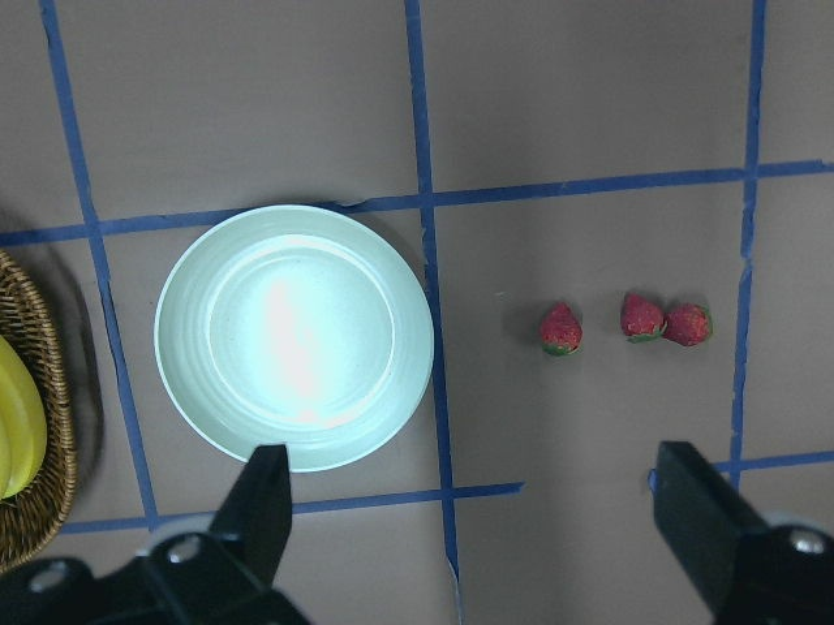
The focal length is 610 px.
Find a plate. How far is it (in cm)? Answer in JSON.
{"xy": [293, 335], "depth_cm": 45.1}
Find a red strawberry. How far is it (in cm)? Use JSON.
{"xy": [560, 331], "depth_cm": 44.0}
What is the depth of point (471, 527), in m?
0.504
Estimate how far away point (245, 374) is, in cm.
45.5
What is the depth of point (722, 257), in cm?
45.9
